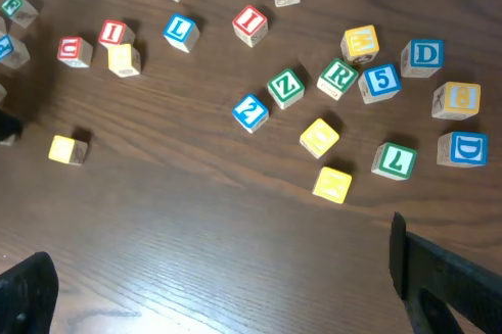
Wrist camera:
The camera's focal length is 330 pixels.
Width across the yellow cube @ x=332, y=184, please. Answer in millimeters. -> ~30mm
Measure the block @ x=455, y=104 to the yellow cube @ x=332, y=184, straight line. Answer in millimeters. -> ~143mm
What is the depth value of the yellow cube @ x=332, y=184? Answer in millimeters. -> ~339mm
